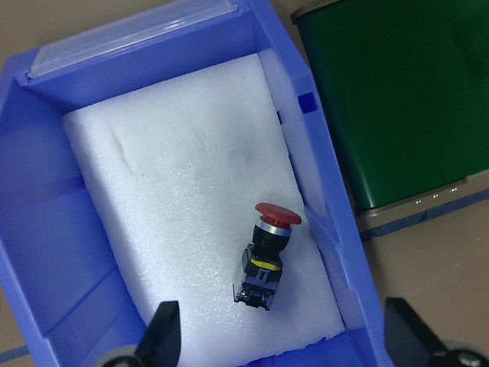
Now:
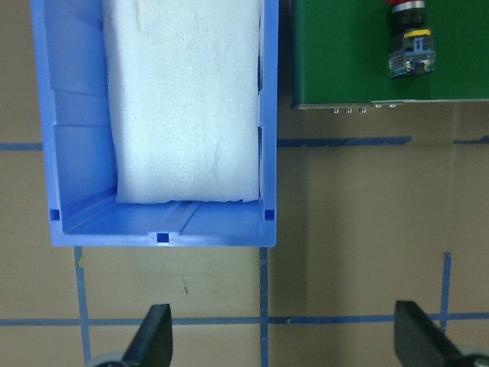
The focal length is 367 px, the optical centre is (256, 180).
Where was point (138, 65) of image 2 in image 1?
[143, 216]
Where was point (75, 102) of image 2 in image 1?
[78, 312]
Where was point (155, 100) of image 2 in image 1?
[177, 251]
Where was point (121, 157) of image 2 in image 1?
hidden
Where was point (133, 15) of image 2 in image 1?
[117, 157]
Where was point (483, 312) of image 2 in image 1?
out of view
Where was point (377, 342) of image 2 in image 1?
out of view
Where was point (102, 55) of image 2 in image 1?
[94, 217]
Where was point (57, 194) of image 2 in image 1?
out of view
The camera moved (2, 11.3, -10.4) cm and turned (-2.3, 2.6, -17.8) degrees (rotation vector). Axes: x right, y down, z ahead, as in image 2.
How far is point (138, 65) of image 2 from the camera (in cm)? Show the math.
Same point in image 1: (143, 216)
Lens distortion: small
Without the rotation = (143, 216) rotated by (2.3, -2.6, 17.8) degrees = (121, 163)
Parallax in y = 163 − 65 = 98 px
Pixels from centre = 163 − 180 = -17 px
Depth = (focal length × move down − pixels from centre × move ahead) / parallax = (367 × 11.3 − (-17) × (-10.4)) / 98 = (4147.1 − 176.8) / 98 = 3970.3 / 98 = 40.5 cm
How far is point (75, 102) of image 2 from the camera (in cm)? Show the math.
Same point in image 1: (78, 312)
Lens distortion: small
Without the rotation = (78, 312) rotated by (2.3, -2.6, 17.8) degrees = (29, 235)
Parallax in y = 235 − 102 = 133 px
Pixels from centre = 235 − 180 = 55 px
Depth = (focal length × move down − pixels from centre × move ahead) / parallax = (367 × 11.3 − 55 × (-10.4)) / 133 = (4147.1 − (-572)) / 133 = 4719.1 / 133 = 35.5 cm
